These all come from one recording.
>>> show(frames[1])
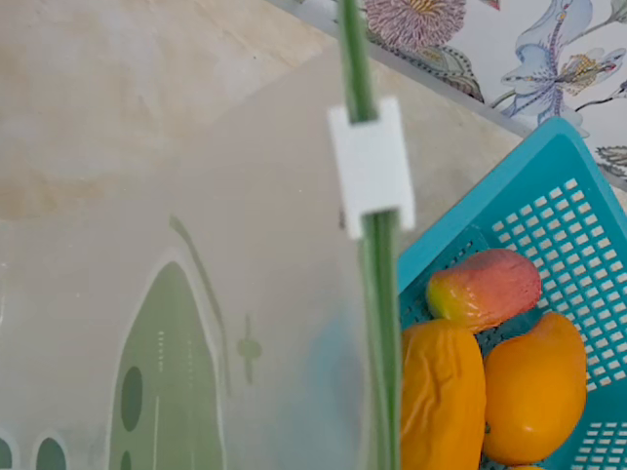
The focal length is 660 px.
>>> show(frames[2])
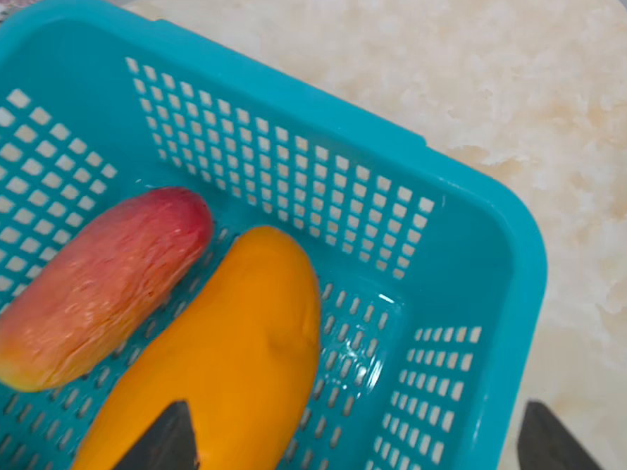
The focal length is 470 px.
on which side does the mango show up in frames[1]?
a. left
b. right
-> b
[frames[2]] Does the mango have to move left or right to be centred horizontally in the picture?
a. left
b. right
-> b
